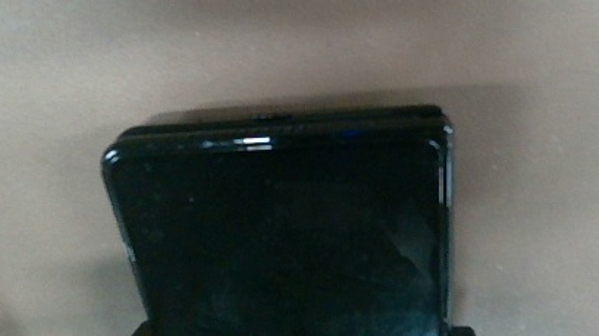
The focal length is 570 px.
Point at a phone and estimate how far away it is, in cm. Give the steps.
Pixel: (285, 234)
Edge pixels: (143, 297), (448, 297)
Size in pixels = 448 - 143 = 305 px
Real size ~ 6.9 cm
Distance from the camera = focal length * real size / size in pixels = 570 * 6.9 / 305 = 12.9 cm
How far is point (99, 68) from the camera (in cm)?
12.3
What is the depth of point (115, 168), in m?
0.115
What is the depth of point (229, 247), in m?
0.122
